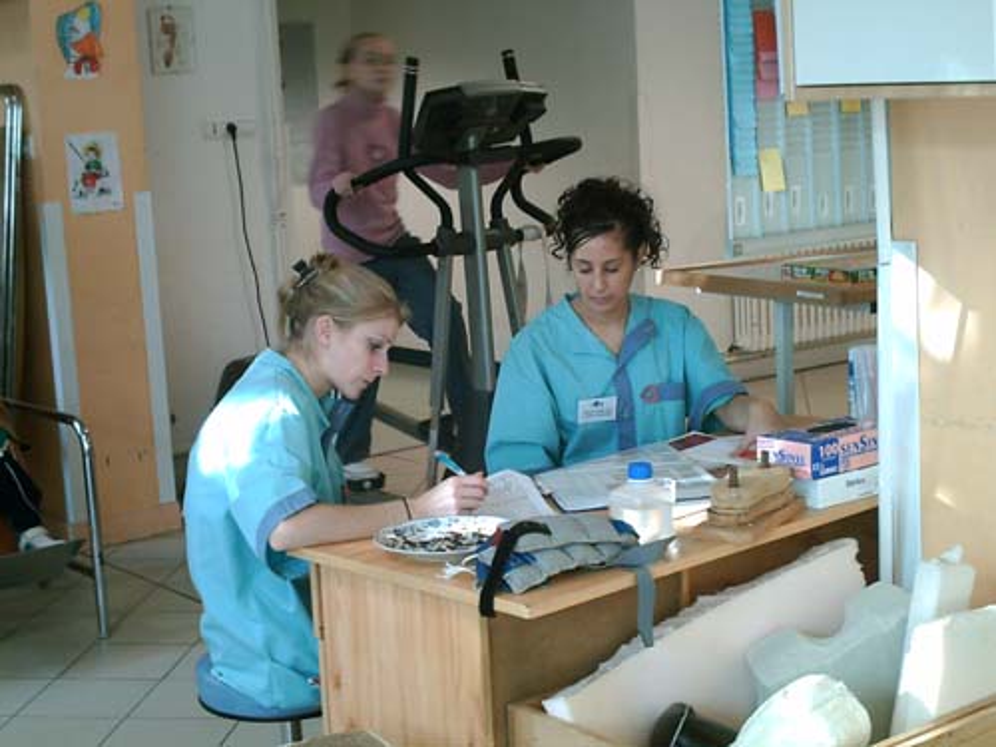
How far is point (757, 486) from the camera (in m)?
2.40
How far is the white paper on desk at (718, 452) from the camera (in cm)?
283.5
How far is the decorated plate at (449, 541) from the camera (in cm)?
232.6
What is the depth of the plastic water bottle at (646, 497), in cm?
229.9
